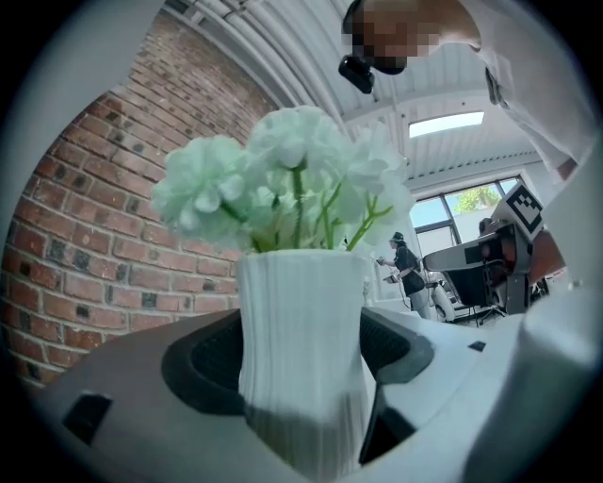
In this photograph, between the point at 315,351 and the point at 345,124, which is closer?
the point at 315,351

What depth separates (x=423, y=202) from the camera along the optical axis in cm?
248.9

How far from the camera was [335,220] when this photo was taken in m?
0.073

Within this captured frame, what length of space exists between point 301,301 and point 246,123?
989 mm

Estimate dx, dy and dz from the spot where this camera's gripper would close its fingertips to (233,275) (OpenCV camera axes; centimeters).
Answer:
(-26.1, 7.8, 36.8)

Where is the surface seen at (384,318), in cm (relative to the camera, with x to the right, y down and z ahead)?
(4.2, 4.1, 6.2)

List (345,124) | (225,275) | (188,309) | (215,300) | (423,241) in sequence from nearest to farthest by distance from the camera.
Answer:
1. (188,309)
2. (215,300)
3. (225,275)
4. (345,124)
5. (423,241)

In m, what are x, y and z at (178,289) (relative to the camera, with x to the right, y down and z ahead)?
(-0.350, 0.139, 0.314)

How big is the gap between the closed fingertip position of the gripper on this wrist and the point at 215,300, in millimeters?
437

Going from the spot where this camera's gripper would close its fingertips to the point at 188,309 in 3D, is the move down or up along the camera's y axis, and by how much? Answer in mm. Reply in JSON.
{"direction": "down", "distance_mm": 150}

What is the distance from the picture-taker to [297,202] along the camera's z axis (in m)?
0.069

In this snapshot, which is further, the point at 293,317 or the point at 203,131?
the point at 203,131

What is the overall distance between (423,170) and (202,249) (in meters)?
3.604

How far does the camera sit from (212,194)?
60 millimetres

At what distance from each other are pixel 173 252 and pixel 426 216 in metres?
3.622

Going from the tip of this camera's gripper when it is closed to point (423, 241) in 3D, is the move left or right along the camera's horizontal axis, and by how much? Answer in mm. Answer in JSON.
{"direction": "right", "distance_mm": 2338}

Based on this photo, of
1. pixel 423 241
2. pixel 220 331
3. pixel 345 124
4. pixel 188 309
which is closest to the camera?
pixel 220 331

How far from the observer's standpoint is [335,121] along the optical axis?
3.930ft

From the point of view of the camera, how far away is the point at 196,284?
36.2 centimetres

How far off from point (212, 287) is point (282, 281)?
0.474 meters

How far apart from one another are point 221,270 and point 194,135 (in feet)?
1.757

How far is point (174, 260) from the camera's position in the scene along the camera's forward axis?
32.2cm

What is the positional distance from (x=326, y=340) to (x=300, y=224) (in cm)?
5.4

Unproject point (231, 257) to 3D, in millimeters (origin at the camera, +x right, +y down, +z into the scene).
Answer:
(-264, 64, 489)

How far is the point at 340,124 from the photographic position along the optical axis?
4.085 ft

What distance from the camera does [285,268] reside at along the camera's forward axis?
0.171 feet

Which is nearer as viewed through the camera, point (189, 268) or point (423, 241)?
point (189, 268)
